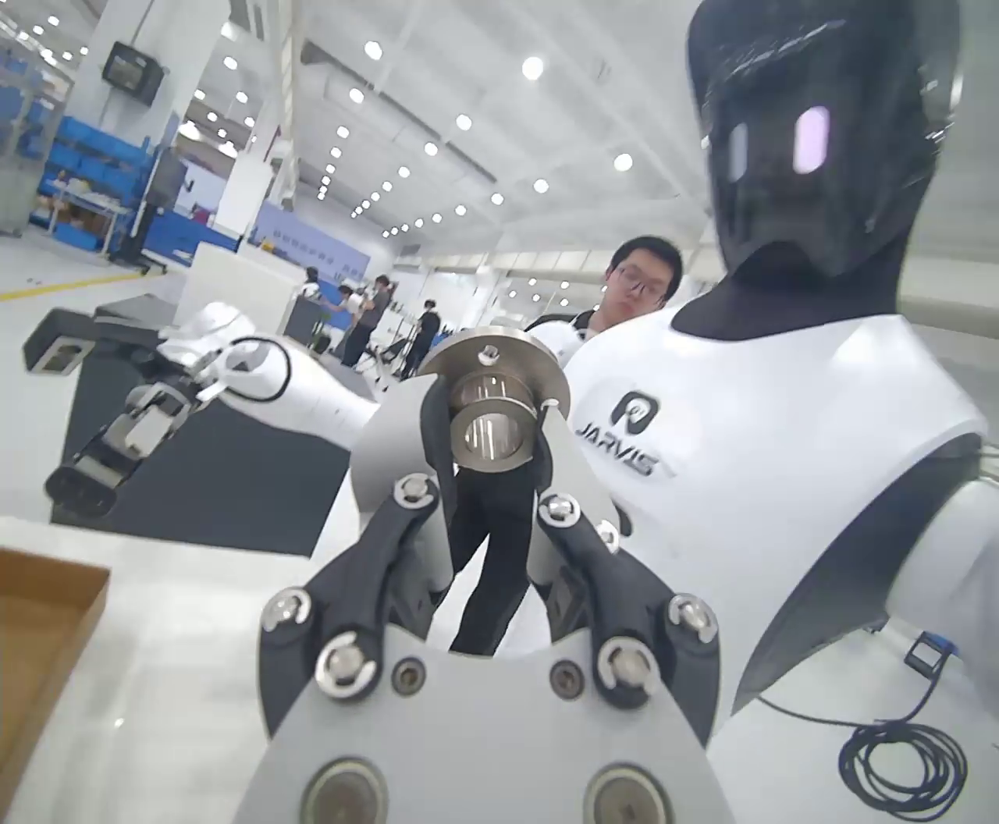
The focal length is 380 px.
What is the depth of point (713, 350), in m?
0.262
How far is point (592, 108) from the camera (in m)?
4.558
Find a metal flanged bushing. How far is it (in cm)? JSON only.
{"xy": [501, 376], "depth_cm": 13.4}
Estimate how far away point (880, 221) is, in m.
0.233
